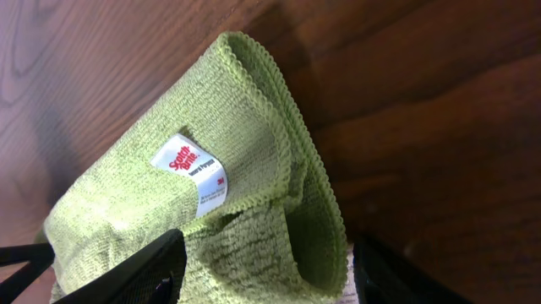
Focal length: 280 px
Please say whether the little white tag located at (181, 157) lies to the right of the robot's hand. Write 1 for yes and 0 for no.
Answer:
0
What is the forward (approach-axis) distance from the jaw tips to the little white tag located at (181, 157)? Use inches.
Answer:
About 1.2 inches, forward only.
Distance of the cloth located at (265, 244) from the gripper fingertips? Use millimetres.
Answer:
Close to 14 millimetres.
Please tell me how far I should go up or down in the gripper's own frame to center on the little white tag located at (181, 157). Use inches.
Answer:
Shift 0.8 inches up.
